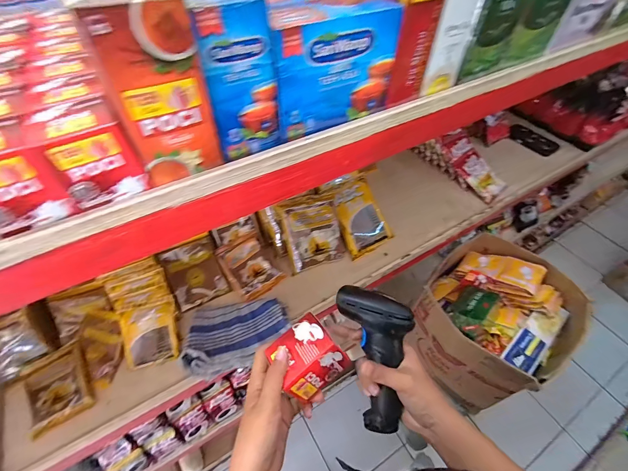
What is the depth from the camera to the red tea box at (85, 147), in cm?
24.3
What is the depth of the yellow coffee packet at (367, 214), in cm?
72.6
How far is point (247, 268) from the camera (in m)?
0.663
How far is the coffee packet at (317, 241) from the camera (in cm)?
67.7
